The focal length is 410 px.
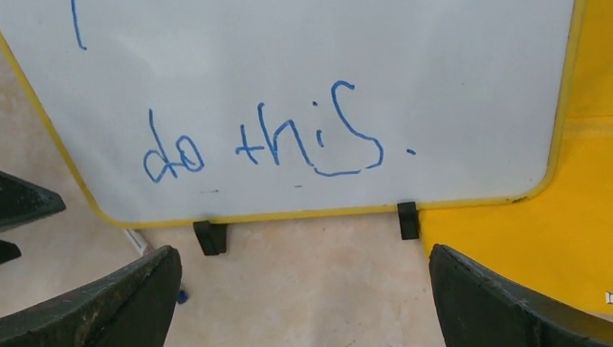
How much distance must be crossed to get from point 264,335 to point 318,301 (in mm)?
49

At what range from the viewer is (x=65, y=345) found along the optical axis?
7.7 cm

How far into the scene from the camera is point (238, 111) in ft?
0.908

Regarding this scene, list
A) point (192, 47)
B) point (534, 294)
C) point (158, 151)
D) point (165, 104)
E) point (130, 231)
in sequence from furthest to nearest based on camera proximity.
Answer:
1. point (130, 231)
2. point (158, 151)
3. point (165, 104)
4. point (192, 47)
5. point (534, 294)

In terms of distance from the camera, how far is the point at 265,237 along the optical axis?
34.2 cm

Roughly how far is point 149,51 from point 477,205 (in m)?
0.241

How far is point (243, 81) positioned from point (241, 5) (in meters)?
0.045

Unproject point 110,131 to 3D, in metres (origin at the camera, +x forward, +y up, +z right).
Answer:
(0.298, 0.030, -0.139)

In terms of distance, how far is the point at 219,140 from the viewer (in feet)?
0.953

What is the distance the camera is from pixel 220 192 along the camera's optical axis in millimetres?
314

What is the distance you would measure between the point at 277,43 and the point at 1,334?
0.213 m

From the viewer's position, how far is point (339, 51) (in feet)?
0.813

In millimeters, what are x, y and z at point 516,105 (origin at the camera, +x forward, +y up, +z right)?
(250, 41, 128)

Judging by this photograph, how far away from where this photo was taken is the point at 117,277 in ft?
0.332

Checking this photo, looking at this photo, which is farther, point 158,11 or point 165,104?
point 165,104

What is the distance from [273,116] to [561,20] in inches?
6.84

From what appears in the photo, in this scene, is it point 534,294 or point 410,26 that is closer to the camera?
point 534,294

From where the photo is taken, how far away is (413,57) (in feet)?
0.800

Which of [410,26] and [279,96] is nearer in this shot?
[410,26]

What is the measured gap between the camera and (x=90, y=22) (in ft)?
0.846

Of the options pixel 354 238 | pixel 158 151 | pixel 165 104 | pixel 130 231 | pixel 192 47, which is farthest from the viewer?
pixel 130 231

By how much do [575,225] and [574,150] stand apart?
51mm

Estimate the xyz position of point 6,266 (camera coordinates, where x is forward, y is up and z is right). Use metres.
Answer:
(0.380, -0.085, -0.277)
